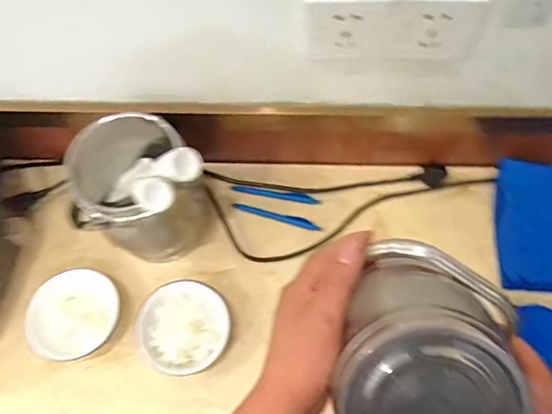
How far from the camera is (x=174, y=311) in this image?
61.8 cm

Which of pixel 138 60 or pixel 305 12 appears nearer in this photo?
pixel 305 12

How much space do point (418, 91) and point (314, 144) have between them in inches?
6.72

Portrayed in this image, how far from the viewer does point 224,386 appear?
1.971ft

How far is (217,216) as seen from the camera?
69.0cm

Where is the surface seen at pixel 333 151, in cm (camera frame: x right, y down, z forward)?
(8.5, -8.1, 69.8)

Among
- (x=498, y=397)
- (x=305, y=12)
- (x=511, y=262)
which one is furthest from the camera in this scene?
(x=511, y=262)

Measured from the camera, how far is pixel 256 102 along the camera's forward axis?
0.595 m

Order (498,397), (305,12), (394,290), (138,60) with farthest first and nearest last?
(138,60) > (305,12) > (394,290) > (498,397)

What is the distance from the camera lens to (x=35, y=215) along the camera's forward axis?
0.687 metres

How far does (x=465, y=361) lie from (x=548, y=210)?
0.428 m

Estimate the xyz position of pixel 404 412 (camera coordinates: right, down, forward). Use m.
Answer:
(0.090, 0.144, 0.334)

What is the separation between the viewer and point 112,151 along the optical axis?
2.226 feet

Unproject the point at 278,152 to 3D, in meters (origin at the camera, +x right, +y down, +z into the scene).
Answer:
(0.004, -0.081, 0.705)

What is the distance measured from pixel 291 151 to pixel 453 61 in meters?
0.259

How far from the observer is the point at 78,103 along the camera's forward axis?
60.6 cm

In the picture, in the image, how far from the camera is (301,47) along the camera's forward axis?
1.695 feet

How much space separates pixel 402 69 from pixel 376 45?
57 millimetres

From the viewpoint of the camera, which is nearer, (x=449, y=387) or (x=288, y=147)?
(x=449, y=387)

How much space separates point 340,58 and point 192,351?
397 mm

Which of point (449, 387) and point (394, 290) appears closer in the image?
point (449, 387)

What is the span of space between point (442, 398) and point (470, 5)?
351 millimetres

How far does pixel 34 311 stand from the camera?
1.981 feet
